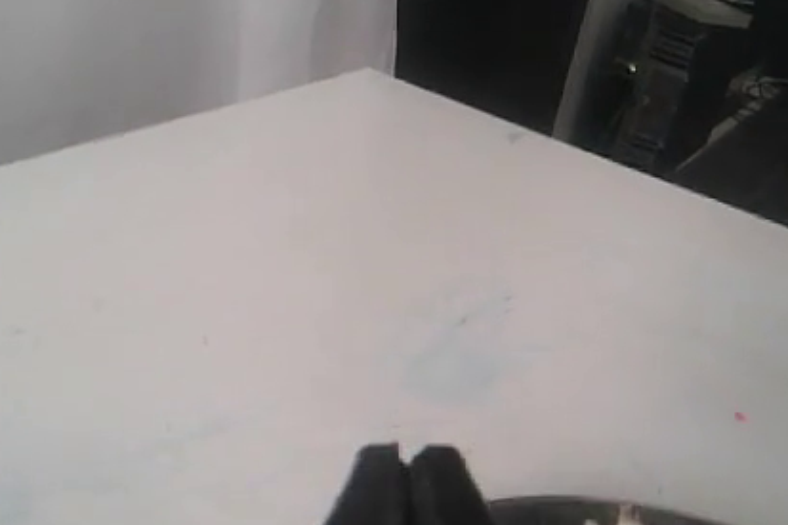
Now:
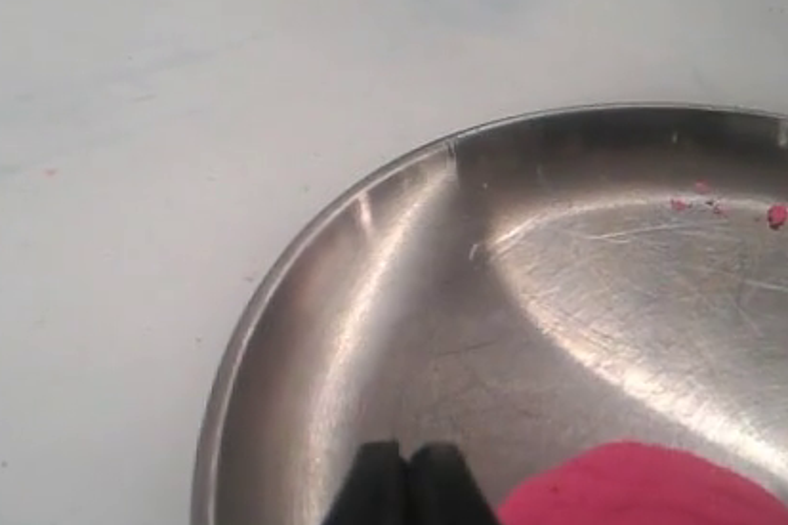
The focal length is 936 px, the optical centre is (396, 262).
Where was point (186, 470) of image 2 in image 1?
out of view
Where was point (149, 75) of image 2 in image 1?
[184, 440]
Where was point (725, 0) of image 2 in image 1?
[668, 378]
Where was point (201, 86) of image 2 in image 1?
[224, 452]
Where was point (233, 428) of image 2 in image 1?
out of view
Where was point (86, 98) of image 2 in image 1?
[132, 462]
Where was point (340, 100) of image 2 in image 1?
[334, 468]
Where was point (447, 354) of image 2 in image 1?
out of view
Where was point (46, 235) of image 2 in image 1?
out of view
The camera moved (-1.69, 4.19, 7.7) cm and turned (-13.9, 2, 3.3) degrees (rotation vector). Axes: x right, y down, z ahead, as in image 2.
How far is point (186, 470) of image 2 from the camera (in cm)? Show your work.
Match in image 1: out of view, so can't triangulate
Depth by eye ≈ 18.0 cm
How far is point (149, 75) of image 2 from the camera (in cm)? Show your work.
Match in image 1: (184, 440)
Lens distortion: small
Without the rotation = (184, 440) rotated by (13.9, -2, -3.3) degrees = (157, 224)
Disparity in y = 224 - 75 = 149 px
Pixels from centre = 224 - 262 = -38 px
Depth = (focal length * move down - pixels from centre * move ahead) / disparity = (936 * 4.19 - (-38) * 7.7) / 149 = (3921.84 - (-292.6)) / 149 = 4214.44 / 149 = 28.3 cm
